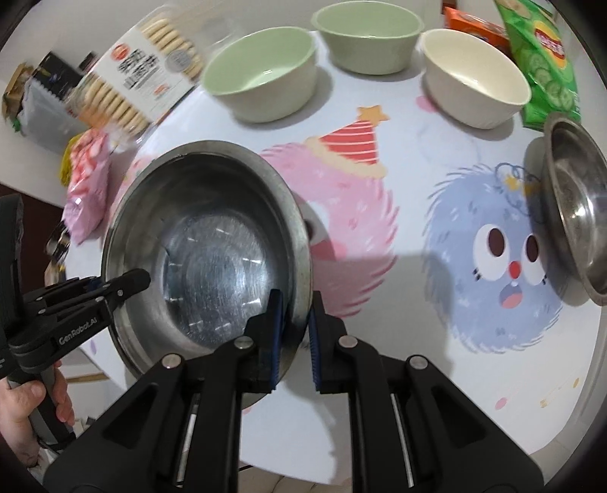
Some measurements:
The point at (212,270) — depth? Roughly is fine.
7 inches.
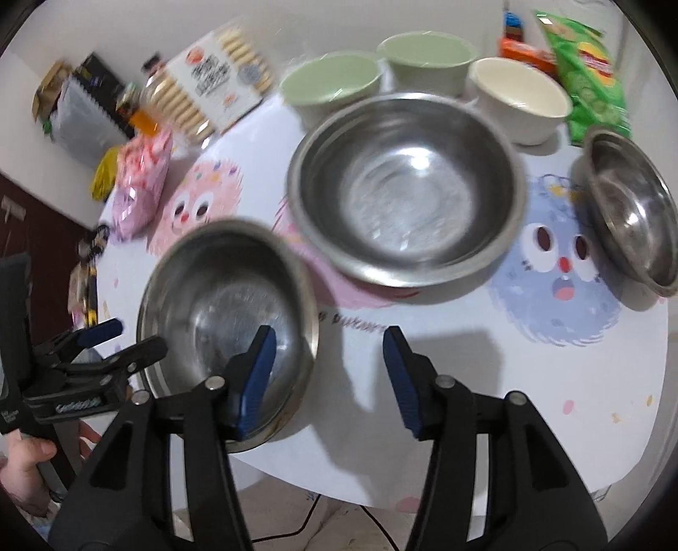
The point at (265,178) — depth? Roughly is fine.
11 inches.
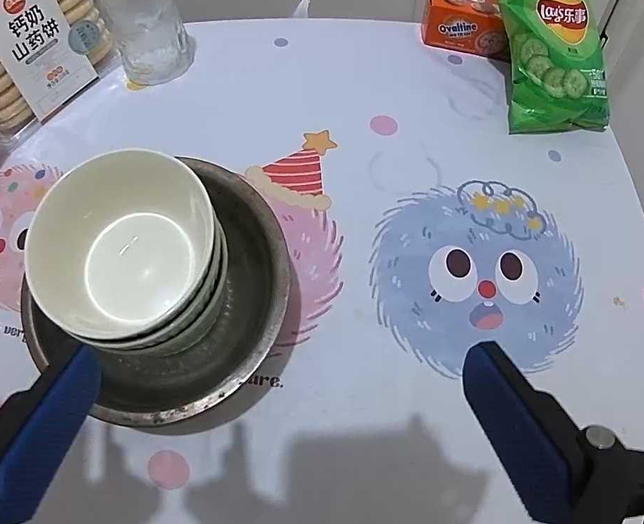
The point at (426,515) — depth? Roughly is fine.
10 inches.
